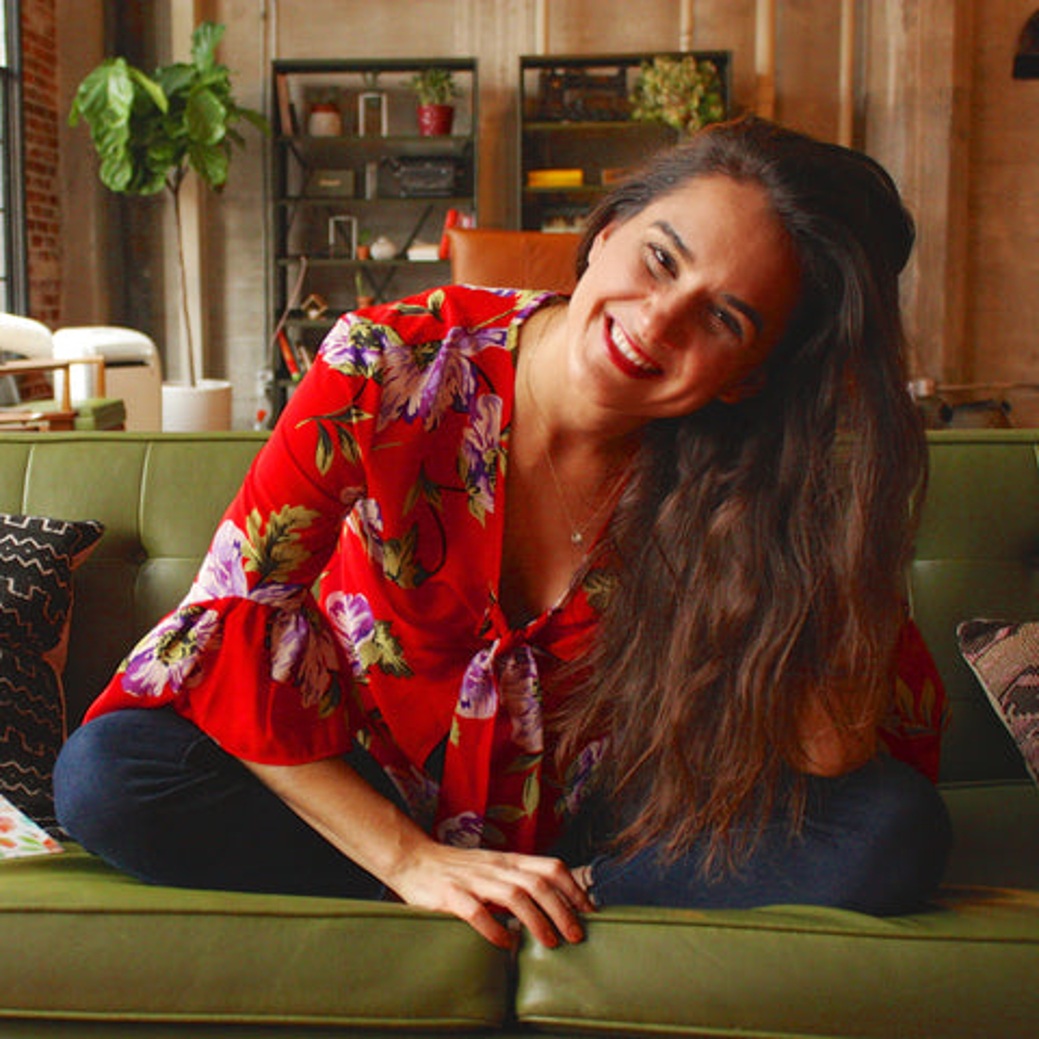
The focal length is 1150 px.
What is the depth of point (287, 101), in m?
6.359
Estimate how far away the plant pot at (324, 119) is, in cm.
633.2
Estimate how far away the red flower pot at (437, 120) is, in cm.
632.8
